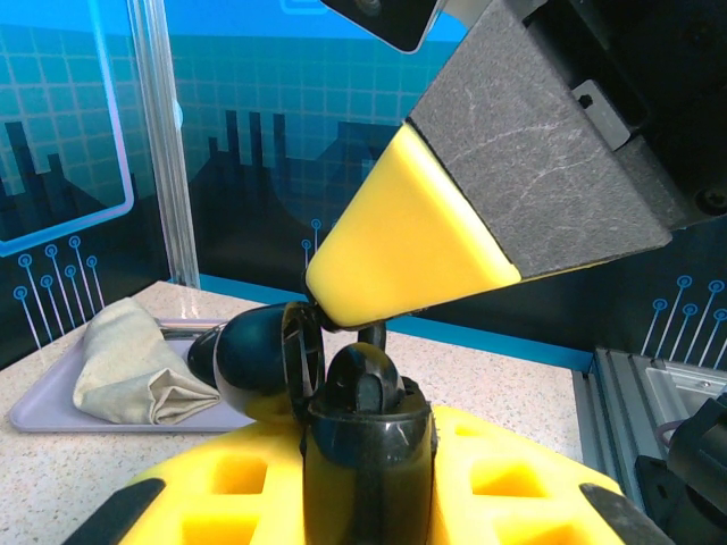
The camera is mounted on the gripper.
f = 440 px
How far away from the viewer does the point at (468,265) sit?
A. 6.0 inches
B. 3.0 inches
B
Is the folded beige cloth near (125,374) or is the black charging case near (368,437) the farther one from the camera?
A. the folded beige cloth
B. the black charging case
A
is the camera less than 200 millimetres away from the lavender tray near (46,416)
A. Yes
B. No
B
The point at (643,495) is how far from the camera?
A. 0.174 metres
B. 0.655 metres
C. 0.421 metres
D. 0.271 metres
C
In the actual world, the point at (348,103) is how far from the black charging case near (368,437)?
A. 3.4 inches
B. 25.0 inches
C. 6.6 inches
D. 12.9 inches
B
